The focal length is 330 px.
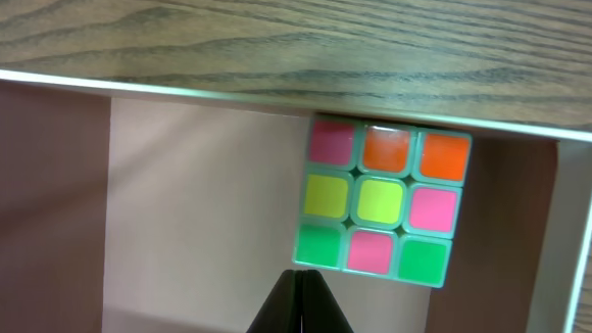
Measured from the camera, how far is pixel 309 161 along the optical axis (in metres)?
0.12

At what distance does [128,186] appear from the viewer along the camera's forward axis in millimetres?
186

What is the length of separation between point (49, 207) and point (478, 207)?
184 millimetres

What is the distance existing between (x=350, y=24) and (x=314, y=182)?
9.4cm

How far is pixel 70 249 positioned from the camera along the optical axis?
16.3 cm

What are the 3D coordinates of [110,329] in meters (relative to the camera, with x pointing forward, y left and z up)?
(0.197, 0.111, -0.098)

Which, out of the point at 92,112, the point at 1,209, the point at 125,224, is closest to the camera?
the point at 1,209

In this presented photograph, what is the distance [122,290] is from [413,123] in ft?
0.61

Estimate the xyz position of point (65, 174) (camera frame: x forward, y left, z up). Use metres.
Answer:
(0.152, 0.107, -0.004)

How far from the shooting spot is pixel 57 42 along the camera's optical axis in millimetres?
183

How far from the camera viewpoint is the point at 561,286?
0.09 metres

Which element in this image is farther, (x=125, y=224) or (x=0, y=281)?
(x=125, y=224)

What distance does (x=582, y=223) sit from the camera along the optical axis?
0.08m

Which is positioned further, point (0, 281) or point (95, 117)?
point (95, 117)

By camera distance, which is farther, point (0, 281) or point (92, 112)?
point (92, 112)

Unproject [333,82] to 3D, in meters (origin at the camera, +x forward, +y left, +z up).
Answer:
(0.170, -0.019, 0.043)

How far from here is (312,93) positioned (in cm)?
17.1

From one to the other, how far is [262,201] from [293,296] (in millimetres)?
106

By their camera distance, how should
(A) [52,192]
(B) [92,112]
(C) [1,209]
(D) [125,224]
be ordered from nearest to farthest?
(C) [1,209] → (A) [52,192] → (B) [92,112] → (D) [125,224]

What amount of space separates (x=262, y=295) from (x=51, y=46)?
0.18m

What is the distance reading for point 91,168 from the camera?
0.558ft

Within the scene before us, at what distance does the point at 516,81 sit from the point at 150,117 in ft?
0.62

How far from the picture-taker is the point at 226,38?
0.17 m
